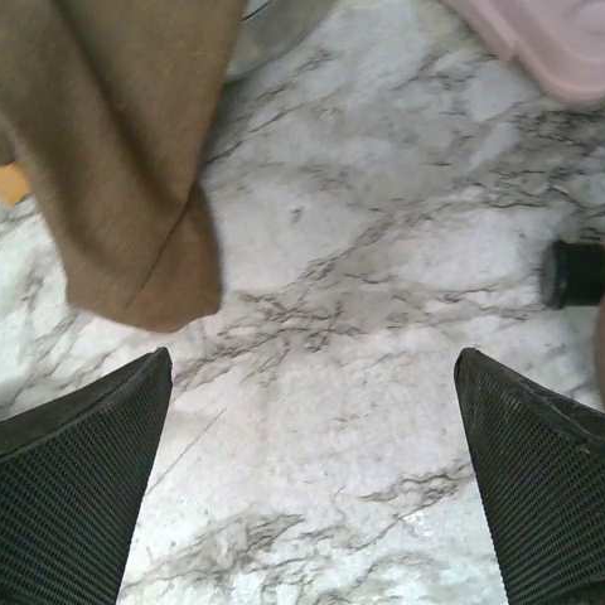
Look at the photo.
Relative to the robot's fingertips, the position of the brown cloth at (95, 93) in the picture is higher.
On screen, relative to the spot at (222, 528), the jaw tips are higher.
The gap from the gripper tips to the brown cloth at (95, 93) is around 23.0cm.
